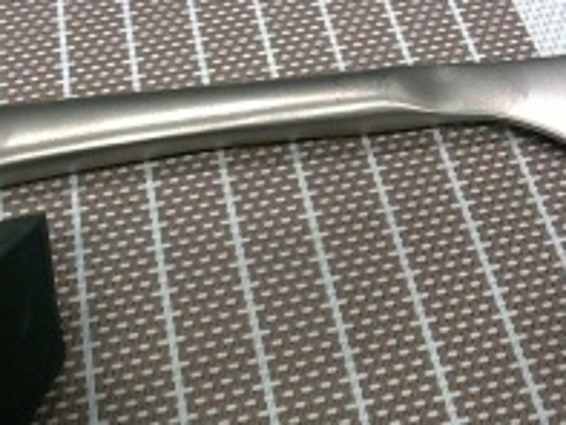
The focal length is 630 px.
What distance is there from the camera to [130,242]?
10.4 cm

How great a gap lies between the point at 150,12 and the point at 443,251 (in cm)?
7.4

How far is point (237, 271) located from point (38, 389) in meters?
0.034

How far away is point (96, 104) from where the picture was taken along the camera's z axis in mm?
109

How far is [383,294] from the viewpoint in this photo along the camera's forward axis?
9.9 centimetres

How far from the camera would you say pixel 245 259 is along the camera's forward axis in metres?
0.102

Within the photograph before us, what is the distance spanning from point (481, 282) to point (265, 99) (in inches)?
1.87

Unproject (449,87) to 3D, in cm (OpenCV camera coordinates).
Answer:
(3.0, -2.2, 11.0)

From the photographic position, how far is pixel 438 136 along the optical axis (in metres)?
0.111

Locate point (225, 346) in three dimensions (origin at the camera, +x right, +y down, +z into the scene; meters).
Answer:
(-0.009, 0.021, 0.096)

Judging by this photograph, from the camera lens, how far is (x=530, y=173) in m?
0.107

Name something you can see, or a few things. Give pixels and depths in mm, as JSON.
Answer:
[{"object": "steel knife", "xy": [271, 122], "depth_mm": 107}]

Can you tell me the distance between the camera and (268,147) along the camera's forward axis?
4.37 inches

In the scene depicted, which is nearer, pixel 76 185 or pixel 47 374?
pixel 47 374

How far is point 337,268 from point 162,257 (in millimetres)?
29

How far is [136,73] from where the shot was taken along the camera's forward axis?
0.119 metres
